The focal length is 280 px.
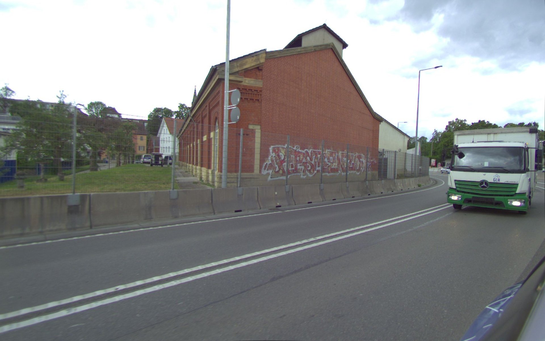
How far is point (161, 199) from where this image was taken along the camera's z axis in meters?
8.35

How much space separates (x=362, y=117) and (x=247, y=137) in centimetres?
1227

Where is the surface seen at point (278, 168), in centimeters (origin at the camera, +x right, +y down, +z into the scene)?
(47, 8, 1370)

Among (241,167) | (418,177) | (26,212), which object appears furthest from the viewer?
(418,177)

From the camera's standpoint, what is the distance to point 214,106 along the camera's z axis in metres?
14.4

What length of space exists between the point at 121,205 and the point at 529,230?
1049cm

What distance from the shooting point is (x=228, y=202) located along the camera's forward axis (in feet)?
32.4

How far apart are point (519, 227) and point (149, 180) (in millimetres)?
16647

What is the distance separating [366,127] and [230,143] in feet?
45.1

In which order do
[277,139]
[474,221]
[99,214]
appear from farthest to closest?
[277,139] → [474,221] → [99,214]

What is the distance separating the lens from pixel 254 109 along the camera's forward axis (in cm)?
1253

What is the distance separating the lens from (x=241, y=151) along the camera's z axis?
10248 mm

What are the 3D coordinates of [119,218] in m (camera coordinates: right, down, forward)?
(-3.94, 1.30, 7.46)

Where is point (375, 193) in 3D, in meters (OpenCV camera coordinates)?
(6.63, 1.56, 17.54)

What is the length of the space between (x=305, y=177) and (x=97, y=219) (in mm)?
10653

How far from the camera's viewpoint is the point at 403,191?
19.4m

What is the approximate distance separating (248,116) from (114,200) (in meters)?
6.61

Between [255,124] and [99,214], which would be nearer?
[99,214]

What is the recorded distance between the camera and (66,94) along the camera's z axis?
1615cm

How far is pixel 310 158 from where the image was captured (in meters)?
15.9

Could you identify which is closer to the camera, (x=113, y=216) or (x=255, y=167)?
(x=113, y=216)

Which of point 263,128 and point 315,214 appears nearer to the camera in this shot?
point 315,214

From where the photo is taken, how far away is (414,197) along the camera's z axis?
15.4 m
